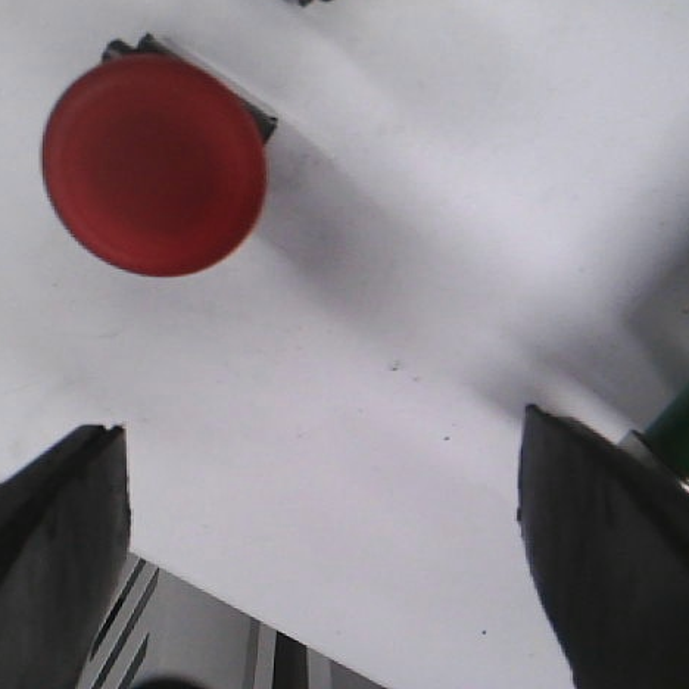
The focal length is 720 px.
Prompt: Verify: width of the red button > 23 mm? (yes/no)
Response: Yes.

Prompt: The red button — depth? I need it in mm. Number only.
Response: 124

